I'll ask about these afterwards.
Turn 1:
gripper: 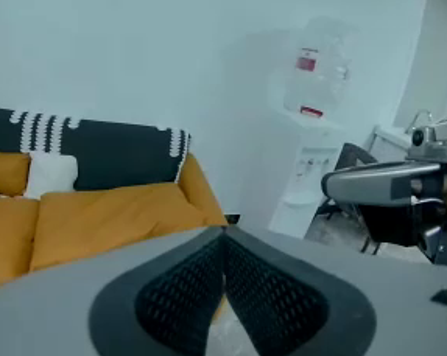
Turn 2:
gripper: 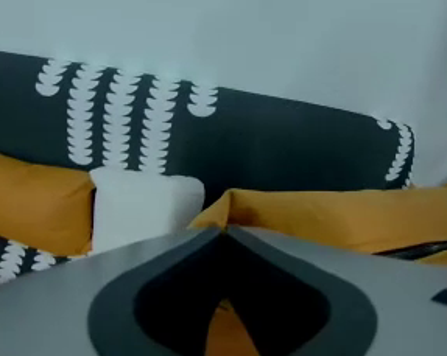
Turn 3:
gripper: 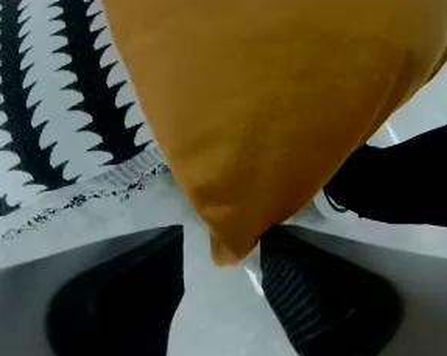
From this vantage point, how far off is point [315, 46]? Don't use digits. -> Eight centimetres
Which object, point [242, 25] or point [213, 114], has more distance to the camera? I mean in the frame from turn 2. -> Point [213, 114]
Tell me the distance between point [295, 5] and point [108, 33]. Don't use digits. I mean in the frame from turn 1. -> Ninety-two centimetres
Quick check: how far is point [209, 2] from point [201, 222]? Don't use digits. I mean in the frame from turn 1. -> Ninety centimetres
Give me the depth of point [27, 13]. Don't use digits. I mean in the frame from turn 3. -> Thirteen centimetres
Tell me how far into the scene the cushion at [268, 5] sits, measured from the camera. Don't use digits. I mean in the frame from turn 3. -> Eight centimetres
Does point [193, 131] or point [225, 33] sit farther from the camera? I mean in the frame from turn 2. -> Point [193, 131]
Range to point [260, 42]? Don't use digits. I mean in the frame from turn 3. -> Eight centimetres
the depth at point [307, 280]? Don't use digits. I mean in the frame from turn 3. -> Seven centimetres
